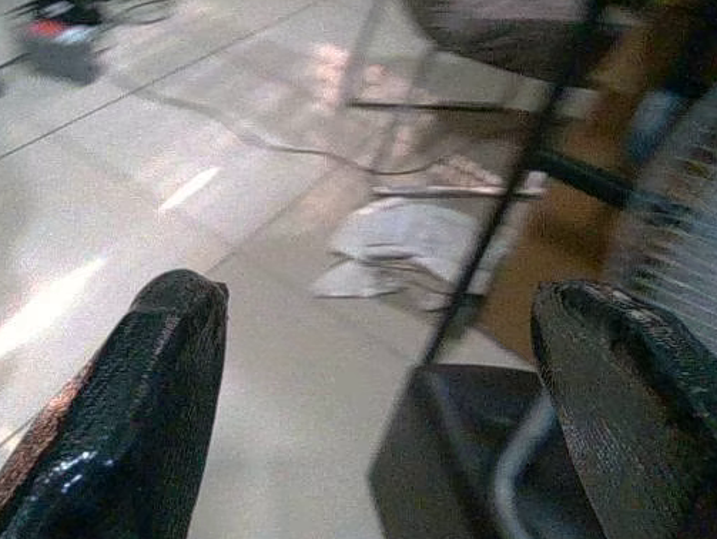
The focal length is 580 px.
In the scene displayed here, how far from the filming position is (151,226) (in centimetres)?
107.8

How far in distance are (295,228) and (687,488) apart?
1079 millimetres

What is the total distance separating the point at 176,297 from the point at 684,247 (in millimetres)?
352

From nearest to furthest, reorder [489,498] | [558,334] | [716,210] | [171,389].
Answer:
[171,389]
[558,334]
[716,210]
[489,498]

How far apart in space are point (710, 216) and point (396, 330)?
2.286ft

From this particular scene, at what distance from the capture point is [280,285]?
1.03 m

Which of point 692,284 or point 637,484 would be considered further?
point 692,284

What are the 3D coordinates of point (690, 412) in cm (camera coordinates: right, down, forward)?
(3.6, 1.6, 6.5)

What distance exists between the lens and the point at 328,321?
999mm

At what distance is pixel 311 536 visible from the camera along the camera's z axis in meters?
0.79

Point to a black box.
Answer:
(451, 472)

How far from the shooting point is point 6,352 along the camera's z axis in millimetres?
869

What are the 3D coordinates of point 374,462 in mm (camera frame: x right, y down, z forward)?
(22, 274, 834)

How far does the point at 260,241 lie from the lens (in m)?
1.09

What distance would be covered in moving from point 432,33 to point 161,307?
0.98 metres

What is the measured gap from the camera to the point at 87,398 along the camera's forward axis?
2.43 inches

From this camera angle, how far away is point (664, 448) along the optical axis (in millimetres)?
68

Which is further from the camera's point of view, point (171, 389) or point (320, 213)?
point (320, 213)
